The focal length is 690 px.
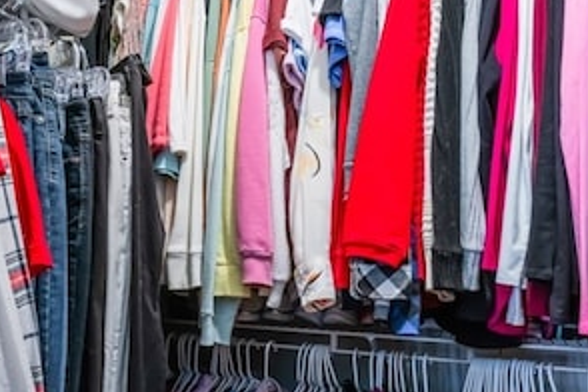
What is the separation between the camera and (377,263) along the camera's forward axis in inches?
44.8

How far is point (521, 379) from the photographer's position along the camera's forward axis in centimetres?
144

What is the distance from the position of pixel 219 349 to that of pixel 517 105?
92cm

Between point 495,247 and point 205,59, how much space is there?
70 cm

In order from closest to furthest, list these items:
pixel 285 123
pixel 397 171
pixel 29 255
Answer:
pixel 29 255 → pixel 397 171 → pixel 285 123

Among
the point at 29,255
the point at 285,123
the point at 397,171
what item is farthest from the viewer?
the point at 285,123

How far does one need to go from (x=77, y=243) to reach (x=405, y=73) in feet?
1.97

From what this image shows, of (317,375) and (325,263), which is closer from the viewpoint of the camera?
(325,263)

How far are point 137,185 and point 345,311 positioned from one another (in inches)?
18.8

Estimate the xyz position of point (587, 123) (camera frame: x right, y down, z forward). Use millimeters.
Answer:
(446, -108, 1071)

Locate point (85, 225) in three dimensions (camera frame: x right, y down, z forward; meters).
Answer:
(-0.31, 0.05, 1.03)

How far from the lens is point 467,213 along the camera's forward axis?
1.14m

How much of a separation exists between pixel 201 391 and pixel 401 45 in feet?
2.84

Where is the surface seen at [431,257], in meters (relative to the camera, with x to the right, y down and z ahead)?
(0.22, 0.10, 1.12)

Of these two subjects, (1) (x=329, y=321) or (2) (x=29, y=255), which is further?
(1) (x=329, y=321)

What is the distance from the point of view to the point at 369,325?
1.60 meters

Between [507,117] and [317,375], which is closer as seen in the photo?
[507,117]

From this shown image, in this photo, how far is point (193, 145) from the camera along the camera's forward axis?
1356mm

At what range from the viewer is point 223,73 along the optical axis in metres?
1.39

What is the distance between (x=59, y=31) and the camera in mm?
1360

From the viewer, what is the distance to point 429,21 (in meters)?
1.23

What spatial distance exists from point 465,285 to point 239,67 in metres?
0.61

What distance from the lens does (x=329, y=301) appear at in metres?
1.22
